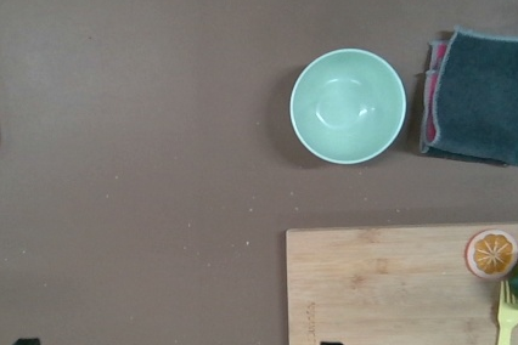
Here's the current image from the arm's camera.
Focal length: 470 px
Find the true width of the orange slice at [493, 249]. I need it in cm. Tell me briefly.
Looks like 5.7 cm.
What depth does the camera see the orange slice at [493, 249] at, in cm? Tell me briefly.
About 53.5 cm from the camera.
